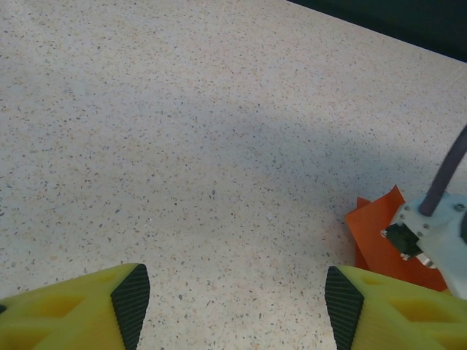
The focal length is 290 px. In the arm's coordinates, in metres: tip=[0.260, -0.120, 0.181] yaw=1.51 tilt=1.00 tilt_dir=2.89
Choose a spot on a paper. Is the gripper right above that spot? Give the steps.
Paper: at (376, 226)
Spot straight below the gripper: (180, 309)
Offset right in the picture ≈ 0.195 m
Offset up in the picture ≈ 0.083 m
Picture right, in the arm's axes = (cos(yaw), sin(yaw)) = (cos(1.51), sin(1.51)) = (0.061, 0.998)
Picture up, in the arm's axes = (-sin(yaw), cos(yaw)) = (-0.998, 0.061)
Move = offset right · picture right + offset up · picture up = 0.195 · (0.061, 0.998) + 0.083 · (-0.998, 0.061) = (-0.071, 0.200) m
New position = tip + move = (0.260, -0.120) + (-0.071, 0.200) = (0.189, 0.080) m
Length of the move = √((-0.071)² + 0.200²) = 0.212 m
Lined up (within 0.02 m)? 0.212 ≥ 0.02, so no
